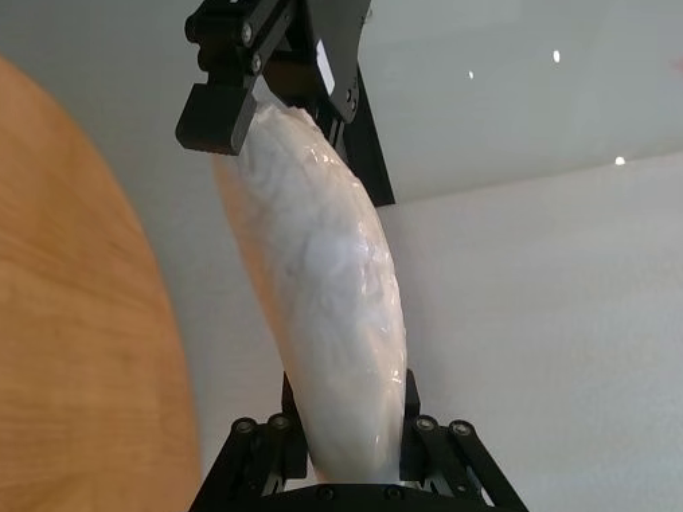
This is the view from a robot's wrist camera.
Question: Is the distance from the camera to the surface at [660, 308] greater than the distance to the sandbag at [334, 284]?
Answer: yes

Question: depth of the surface at [377, 277]
Roughly is fine.
Answer: around 6 inches

Question: is the surface at [675, 196] behind the surface at [53, 175] depth-wise
Answer: yes

